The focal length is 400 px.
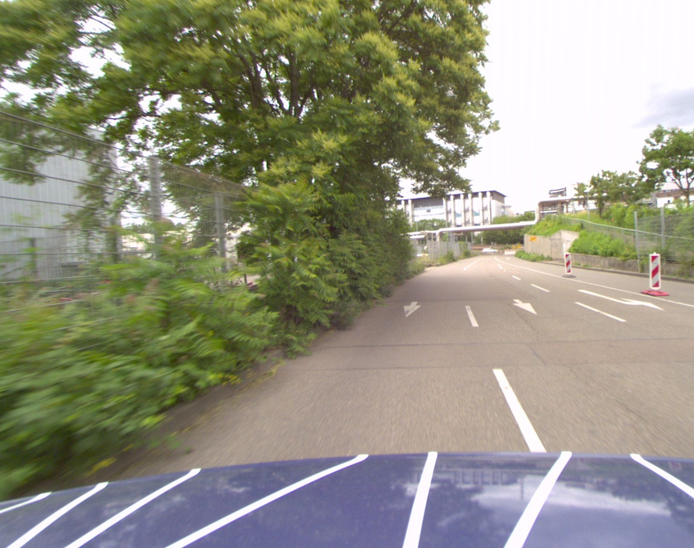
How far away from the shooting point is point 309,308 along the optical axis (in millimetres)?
6677

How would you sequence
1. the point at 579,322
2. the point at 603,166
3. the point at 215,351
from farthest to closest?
the point at 603,166 → the point at 579,322 → the point at 215,351

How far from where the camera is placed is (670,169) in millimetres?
22492

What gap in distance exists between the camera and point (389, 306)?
12.4 metres

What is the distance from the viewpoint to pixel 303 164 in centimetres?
727

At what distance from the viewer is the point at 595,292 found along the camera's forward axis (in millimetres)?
11602

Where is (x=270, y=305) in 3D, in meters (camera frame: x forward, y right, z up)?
(6.87, -1.16, -0.50)

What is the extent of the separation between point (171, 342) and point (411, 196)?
1422cm

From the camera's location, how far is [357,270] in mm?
9110

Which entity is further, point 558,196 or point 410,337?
point 558,196

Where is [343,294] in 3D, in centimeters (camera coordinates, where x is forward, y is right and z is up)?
(860, -1, -41)

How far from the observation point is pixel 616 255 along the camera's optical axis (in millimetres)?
21329

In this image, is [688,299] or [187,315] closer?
[187,315]

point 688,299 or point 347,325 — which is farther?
point 688,299

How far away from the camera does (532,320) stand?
791 cm

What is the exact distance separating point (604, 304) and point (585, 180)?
43.8 metres

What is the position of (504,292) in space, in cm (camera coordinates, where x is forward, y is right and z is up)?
(1297, 548, -64)

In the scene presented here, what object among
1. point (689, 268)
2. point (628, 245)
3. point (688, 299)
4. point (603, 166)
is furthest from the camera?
point (603, 166)

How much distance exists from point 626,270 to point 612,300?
38.0ft

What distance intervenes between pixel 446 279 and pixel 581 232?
1893 centimetres

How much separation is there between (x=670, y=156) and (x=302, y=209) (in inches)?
1002

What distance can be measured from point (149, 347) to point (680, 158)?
95.9 feet

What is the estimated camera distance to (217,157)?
9296 mm
